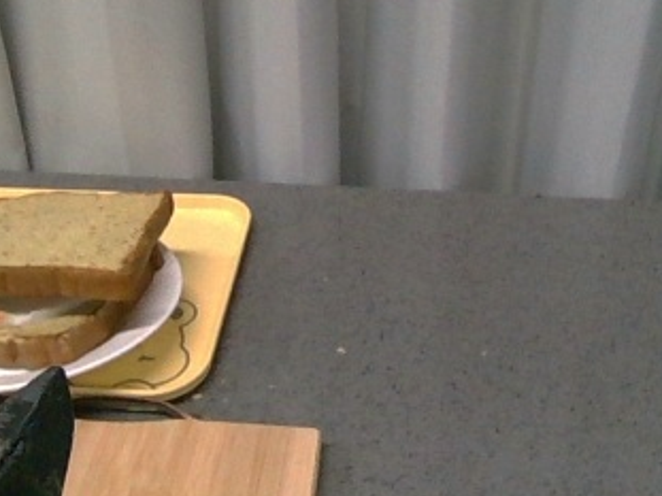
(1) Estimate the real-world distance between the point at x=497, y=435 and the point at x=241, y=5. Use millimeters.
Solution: Best guess: 388 millimeters.
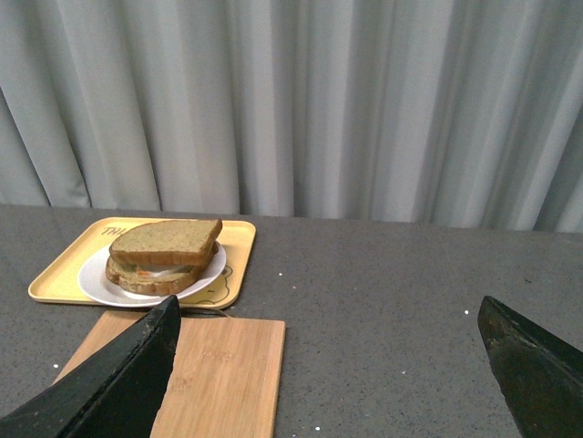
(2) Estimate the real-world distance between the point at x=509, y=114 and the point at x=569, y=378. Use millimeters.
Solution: Best guess: 651 millimeters.
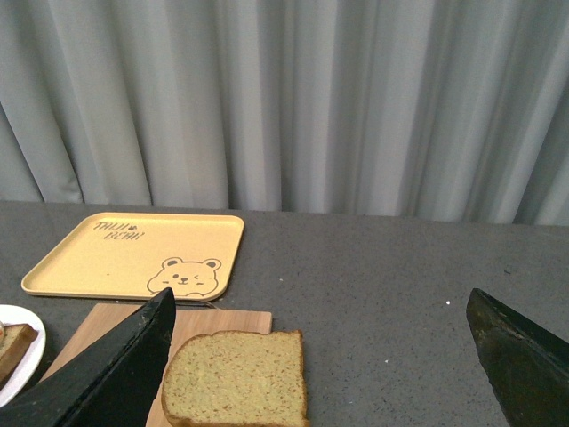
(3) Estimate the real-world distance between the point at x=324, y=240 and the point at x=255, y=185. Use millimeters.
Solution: Best guess: 187 millimeters.
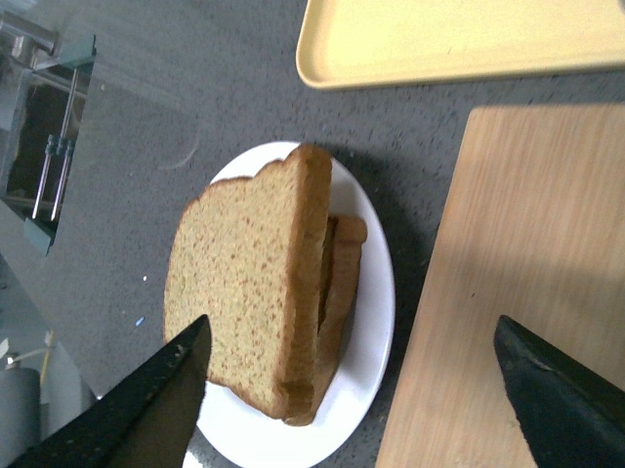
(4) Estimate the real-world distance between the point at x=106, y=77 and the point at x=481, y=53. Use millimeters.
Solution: Best guess: 584 millimeters.
